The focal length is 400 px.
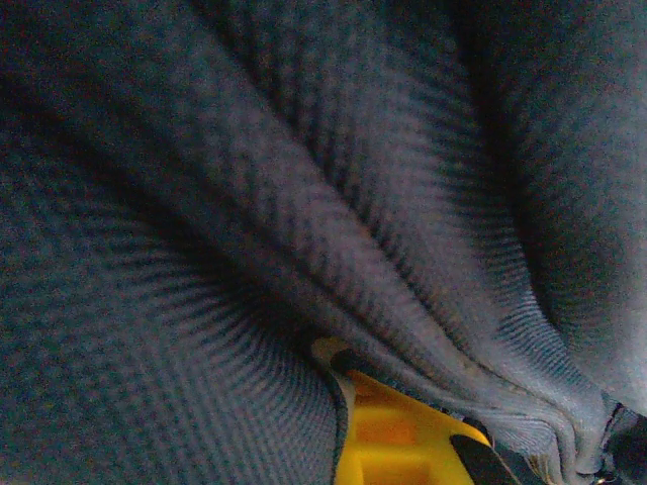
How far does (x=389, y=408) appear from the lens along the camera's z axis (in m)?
0.072

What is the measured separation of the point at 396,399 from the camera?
7.5cm

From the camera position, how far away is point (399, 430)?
2.61 inches

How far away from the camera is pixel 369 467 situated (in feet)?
0.194

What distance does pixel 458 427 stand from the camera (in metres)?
0.066

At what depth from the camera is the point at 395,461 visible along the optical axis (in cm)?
5.9

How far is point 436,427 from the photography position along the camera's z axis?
66 millimetres

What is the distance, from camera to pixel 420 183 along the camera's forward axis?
0.183 ft
